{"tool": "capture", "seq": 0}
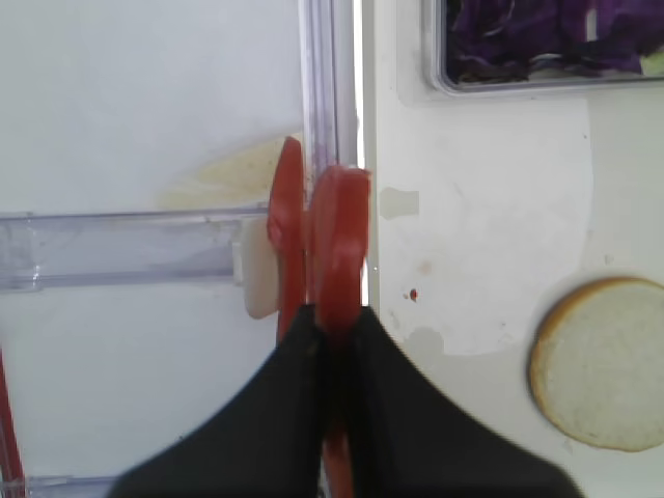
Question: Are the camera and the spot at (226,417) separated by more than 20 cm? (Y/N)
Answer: N.

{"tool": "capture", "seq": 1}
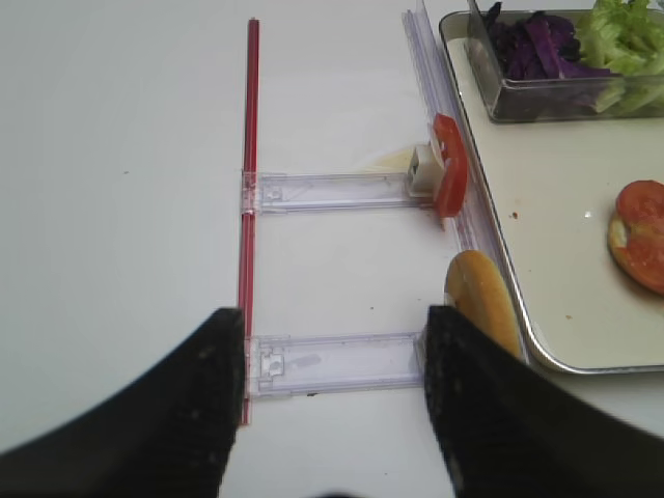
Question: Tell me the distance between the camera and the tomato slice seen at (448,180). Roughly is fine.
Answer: Approx. 36 cm.

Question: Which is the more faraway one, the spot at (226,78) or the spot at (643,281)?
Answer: The spot at (226,78).

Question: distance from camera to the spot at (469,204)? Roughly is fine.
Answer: Approx. 40 cm.

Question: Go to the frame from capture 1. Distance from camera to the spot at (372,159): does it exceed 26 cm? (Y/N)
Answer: Y.

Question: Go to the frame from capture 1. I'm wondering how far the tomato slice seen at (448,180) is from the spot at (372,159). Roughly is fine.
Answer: Approx. 9 cm.

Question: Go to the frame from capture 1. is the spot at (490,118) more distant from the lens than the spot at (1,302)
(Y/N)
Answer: Y.

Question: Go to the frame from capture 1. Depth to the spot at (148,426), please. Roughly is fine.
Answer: Approx. 7 cm.

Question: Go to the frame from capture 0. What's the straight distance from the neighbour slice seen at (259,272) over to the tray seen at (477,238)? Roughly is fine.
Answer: Approx. 11 cm.

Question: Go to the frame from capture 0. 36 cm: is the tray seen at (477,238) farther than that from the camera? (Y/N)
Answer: N.

